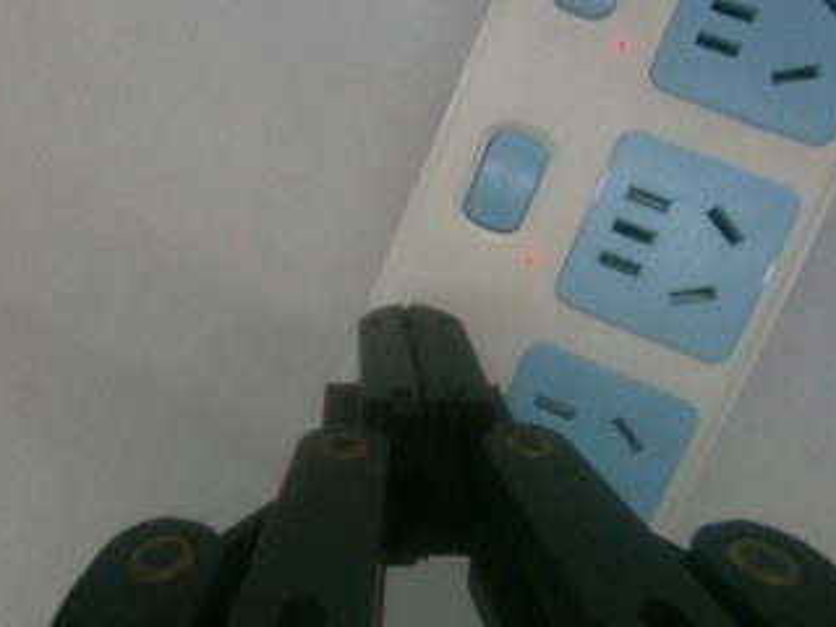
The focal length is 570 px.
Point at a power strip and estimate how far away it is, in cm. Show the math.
Pixel: (657, 121)
Opposite edges: (452, 105), (795, 273)
Apparent span = √((795 - 452)² + (273 - 105)²) = 382 px
Real span ≈ 6.9 cm
Depth = focal length · real span / apparent span = 570 · 6.9 / 382 = 10.3 cm
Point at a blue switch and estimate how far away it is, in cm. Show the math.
Pixel: (515, 163)
Opposite edges: (486, 228), (525, 137)
Apparent span = √((525 - 486)² + (228 - 137)²) = 99 px
Real span ≈ 1.8 cm
Depth = focal length · real span / apparent span = 570 · 1.8 / 99 = 10.4 cm
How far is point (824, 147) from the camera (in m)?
0.10
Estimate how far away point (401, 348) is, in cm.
8.7
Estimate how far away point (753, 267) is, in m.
0.10
